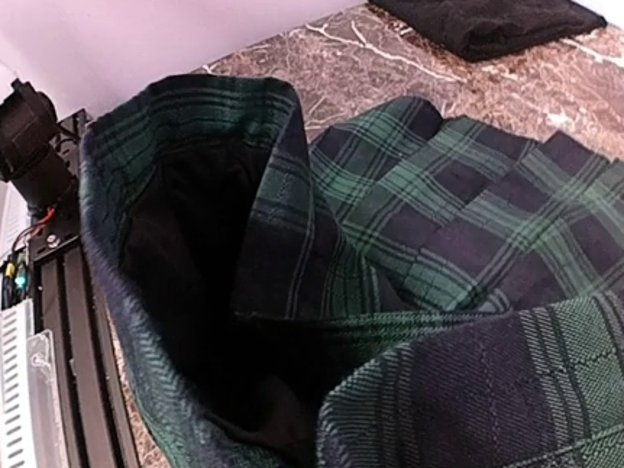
Which one is less deep in the scene, the point at (336, 54) or the point at (25, 407)? Answer in JSON.
=> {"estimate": "point at (25, 407)"}
Compute the depth of the point at (568, 297) in camera coordinates. (in inches) Answer in JSON.
=> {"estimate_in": 11.0}
Tell me the depth offset from the point at (427, 283) to the point at (310, 55). (in inches) Answer in JSON.
=> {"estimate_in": 12.1}
What's nearer the camera in this picture, the point at (503, 12) or the point at (20, 148)? Answer in JSON.
=> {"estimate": "point at (20, 148)"}
How far apart are the point at (310, 55) and the point at (25, 407) in real space, point to point? (in inches) Answer in JSON.
=> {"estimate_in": 20.4}
Give me the direct distance from the point at (20, 148) to the point at (427, 283). (in inches) Answer in JSON.
=> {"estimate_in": 15.8}
